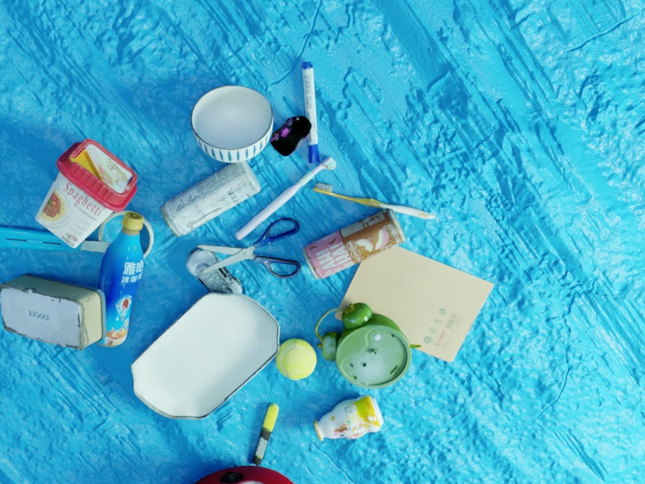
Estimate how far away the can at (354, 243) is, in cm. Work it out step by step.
Edge pixels: (308, 265), (399, 223)
Actual size ≈ 15.0 cm
Size in the image = √((399 - 308)² + (265 - 223)²) = 100 px
Focal length ≈ 760 px
Distance from the camera = focal length · actual size / size in the image = 760 · 15.0 / 100 = 114.0 cm
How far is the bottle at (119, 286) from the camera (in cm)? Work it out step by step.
Edge pixels: (133, 211), (106, 346)
Actual size ≈ 21.1 cm
Size in the image = √((133 - 106)² + (346 - 211)²) = 138 px
Distance from the camera = focal length · actual size / size in the image = 760 · 21.1 / 138 = 116.2 cm
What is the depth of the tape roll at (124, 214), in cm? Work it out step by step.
Edge pixels: (100, 226), (153, 245)
Actual size ≈ 8.9 cm
Size in the image = √((153 - 100)² + (245 - 226)²) = 56 px
Distance from the camera = focal length · actual size / size in the image = 760 · 8.9 / 56 = 120.8 cm
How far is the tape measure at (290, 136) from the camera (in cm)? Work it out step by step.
Edge pixels: (275, 150), (308, 119)
Actual size ≈ 6.5 cm
Size in the image = √((308 - 275)² + (150 - 119)²) = 45 px
Distance from the camera = focal length · actual size / size in the image = 760 · 6.5 / 45 = 109.8 cm
